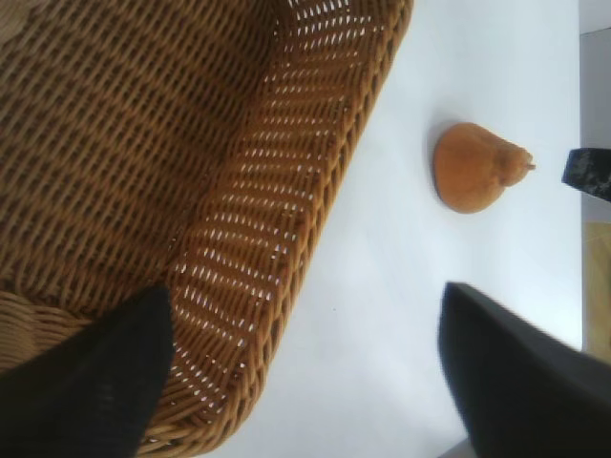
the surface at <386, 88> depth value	41.5 centimetres.
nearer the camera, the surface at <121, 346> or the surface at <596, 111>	The surface at <121, 346>.
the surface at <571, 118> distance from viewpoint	63.8 centimetres.
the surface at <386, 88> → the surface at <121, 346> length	36.1 centimetres.
